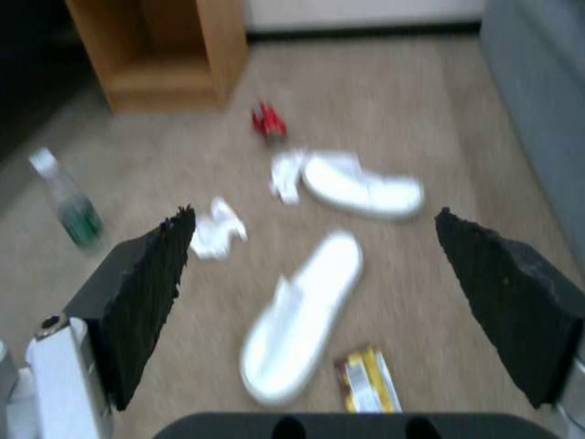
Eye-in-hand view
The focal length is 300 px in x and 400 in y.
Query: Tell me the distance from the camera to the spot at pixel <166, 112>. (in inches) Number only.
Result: 37
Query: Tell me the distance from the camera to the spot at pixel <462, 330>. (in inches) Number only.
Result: 18
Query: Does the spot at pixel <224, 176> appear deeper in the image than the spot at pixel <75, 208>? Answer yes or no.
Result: Yes.
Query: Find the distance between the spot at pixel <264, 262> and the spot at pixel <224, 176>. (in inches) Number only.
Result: 10
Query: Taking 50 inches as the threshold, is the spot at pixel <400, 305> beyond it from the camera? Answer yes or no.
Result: No.
